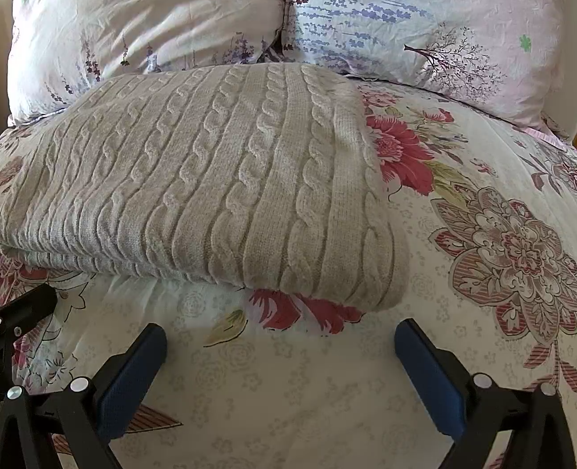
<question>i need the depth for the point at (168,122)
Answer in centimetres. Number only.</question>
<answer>13.2</answer>
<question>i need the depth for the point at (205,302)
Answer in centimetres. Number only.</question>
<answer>11.2</answer>
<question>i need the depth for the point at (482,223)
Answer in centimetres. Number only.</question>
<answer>14.9</answer>
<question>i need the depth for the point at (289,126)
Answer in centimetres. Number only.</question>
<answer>13.0</answer>
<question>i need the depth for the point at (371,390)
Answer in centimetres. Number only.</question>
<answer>8.6</answer>
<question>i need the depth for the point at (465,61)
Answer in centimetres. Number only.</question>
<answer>22.9</answer>
